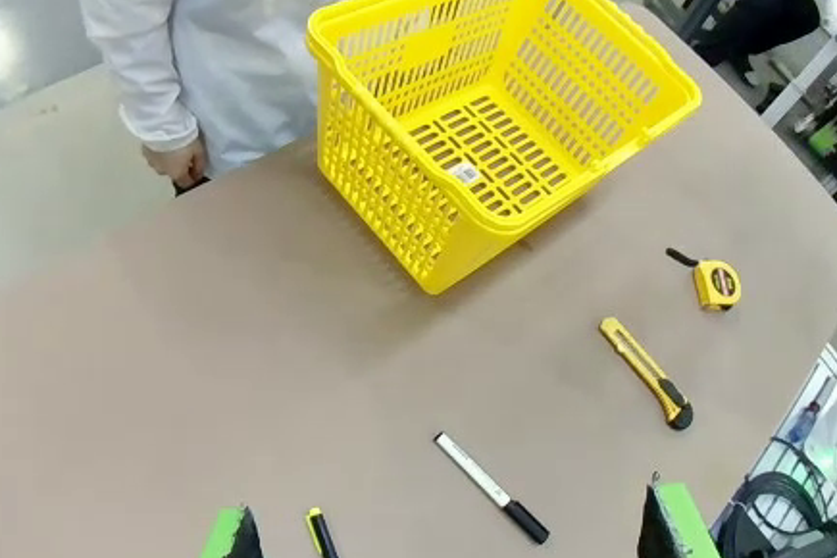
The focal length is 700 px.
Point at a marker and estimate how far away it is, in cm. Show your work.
Position in the image: (489, 485)
Opposite edges: (439, 434), (545, 540)
Size in the image = sqrt((545 - 439)^2 + (540 - 434)^2) = 150 px
Physical size: about 13.7 cm
Depth = focal length * physical size / size in the image = 700 * 13.7 / 150 = 63.9 cm
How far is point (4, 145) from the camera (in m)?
1.647
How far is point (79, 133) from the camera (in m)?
1.726
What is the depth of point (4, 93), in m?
1.718
